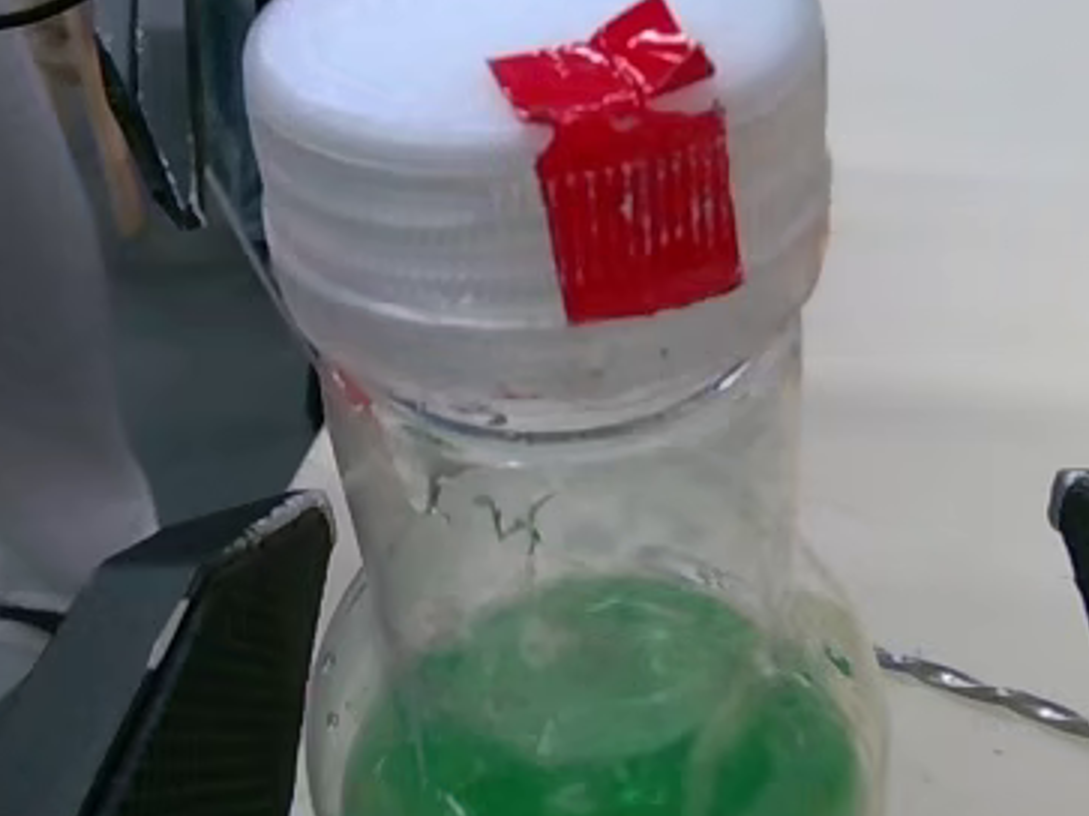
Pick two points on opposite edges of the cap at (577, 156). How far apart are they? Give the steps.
True span ~ 3.4 cm
Endpoints: (262, 170), (826, 145)
Span in pixels = sqrt((826 - 262)**2 + (170 - 145)**2) = 565 px
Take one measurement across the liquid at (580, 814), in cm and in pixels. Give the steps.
True span ~ 5.1 cm
Endpoints: (343, 814), (862, 814)
Span in pixels = 862 - 343 = 519 px
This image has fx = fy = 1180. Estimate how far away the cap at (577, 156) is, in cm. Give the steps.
Distance = focal length * true span / span in pixels = 1180 * 3.4 / 565 = 7.1 cm
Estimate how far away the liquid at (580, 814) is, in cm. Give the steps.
Distance = focal length * true span / span in pixels = 1180 * 5.1 / 519 = 11.6 cm
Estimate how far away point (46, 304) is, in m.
0.882
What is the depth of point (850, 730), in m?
0.117
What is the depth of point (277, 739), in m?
0.084
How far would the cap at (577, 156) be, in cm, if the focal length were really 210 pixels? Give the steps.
Distance = focal length * true span / span in pixels = 210 * 3.4 / 565 = 1.3 cm
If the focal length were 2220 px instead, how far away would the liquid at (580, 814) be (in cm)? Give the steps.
Distance = focal length * true span / span in pixels = 2220 * 5.1 / 519 = 21.8 cm
